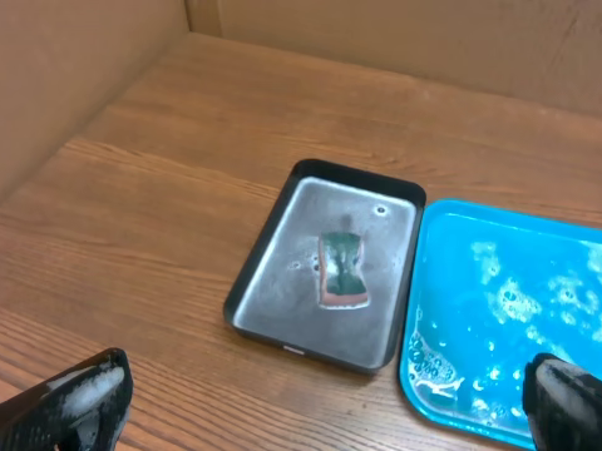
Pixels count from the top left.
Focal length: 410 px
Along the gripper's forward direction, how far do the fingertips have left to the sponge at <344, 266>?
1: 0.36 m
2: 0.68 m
1: 0.36 m

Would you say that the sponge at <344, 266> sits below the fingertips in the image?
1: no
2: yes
1: no

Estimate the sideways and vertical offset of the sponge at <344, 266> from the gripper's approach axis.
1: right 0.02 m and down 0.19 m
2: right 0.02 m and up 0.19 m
1: right 0.02 m and down 0.19 m

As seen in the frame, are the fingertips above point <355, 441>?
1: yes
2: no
1: yes

